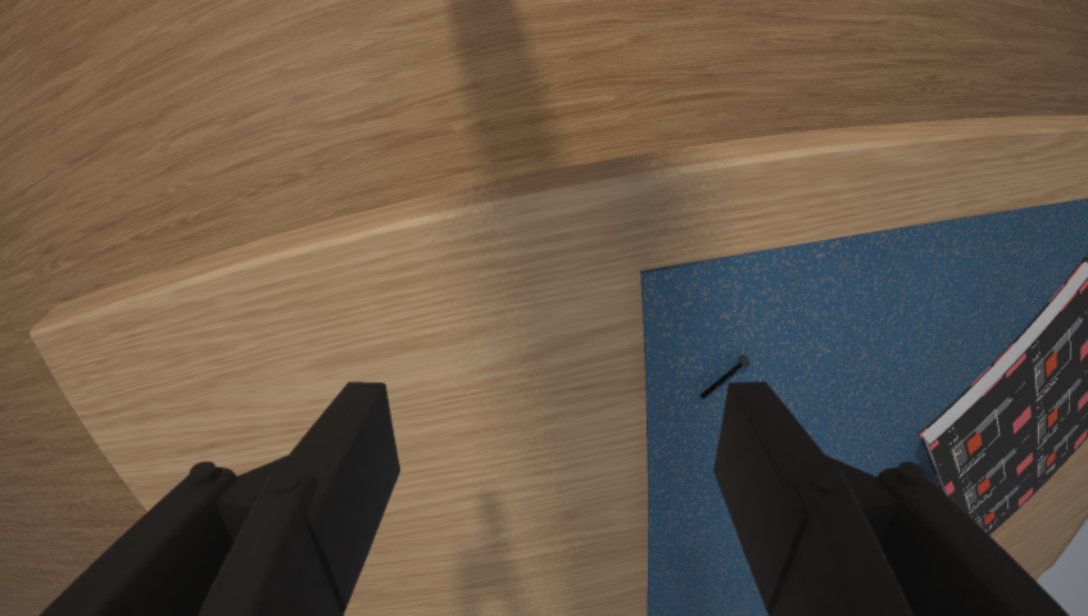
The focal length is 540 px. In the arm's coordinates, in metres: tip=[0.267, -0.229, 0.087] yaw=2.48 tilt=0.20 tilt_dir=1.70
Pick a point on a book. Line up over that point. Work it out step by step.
Book: at (1018, 413)
Where the gripper would land: (519, 257)
Offset right in the image ≈ 0.325 m
Offset up in the image ≈ -0.118 m
Image right, in the arm's axes = (cos(yaw), sin(yaw)) = (cos(2.48), sin(2.48)) = (-0.789, 0.614)
Image up, in the arm's axes = (-sin(yaw), cos(yaw)) = (-0.614, -0.789)
Move = offset right * image right + offset up * image up = 0.325 * (-0.789, 0.614) + (-0.118) * (-0.614, -0.789) = (-0.184, 0.293) m
Goal = tip + move = (0.267, -0.229) + (-0.184, 0.293) = (0.083, 0.064) m
Length of the move = sqrt((-0.184)^2 + 0.293^2) = 0.346 m
Lined up before the move (within 0.02 m)? 0.346 >= 0.02, so no
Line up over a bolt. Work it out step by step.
Bolt: at (725, 376)
Where the gripper would land: (519, 257)
Offset right in the image ≈ 0.083 m
Offset up in the image ≈ -0.056 m
Image right, in the arm's axes = (cos(yaw), sin(yaw)) = (cos(2.48), sin(2.48)) = (-0.789, 0.614)
Image up, in the arm's axes = (-sin(yaw), cos(yaw)) = (-0.614, -0.789)
Move = offset right * image right + offset up * image up = 0.083 * (-0.789, 0.614) + (-0.056) * (-0.614, -0.789) = (-0.031, 0.095) m
Goal = tip + move = (0.267, -0.229) + (-0.031, 0.095) = (0.236, -0.134) m
Length of the move = sqrt((-0.031)^2 + 0.095^2) = 0.100 m
Lined up before the move (within 0.02 m)? 0.100 >= 0.02, so no
